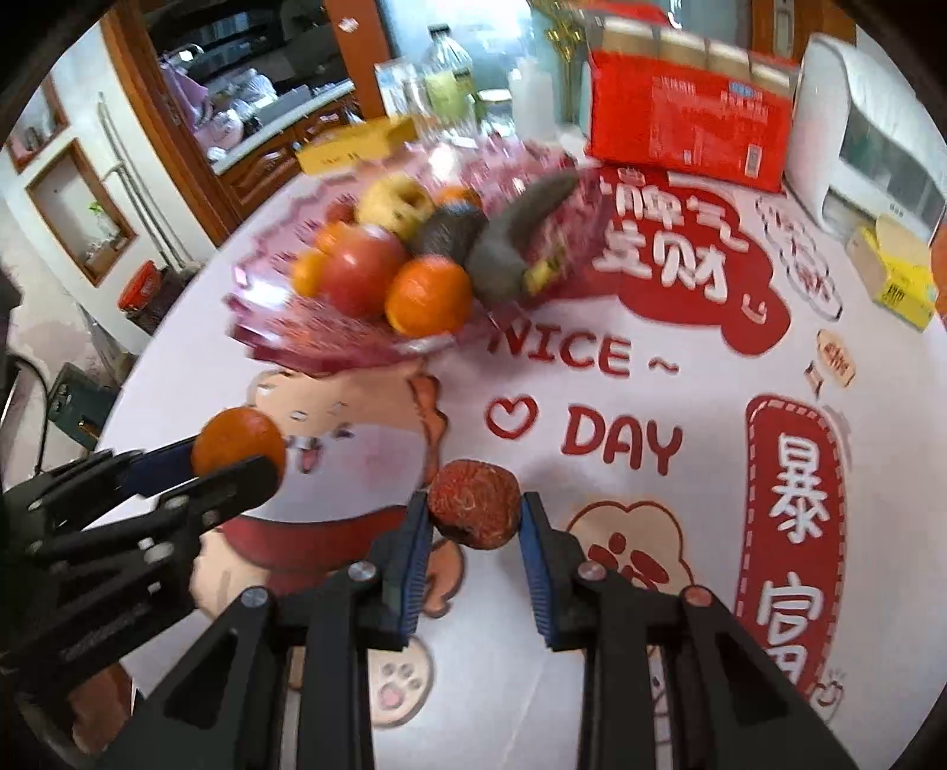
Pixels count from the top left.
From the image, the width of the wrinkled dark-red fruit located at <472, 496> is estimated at 29 mm.
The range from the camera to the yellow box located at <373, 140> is 408 mm.
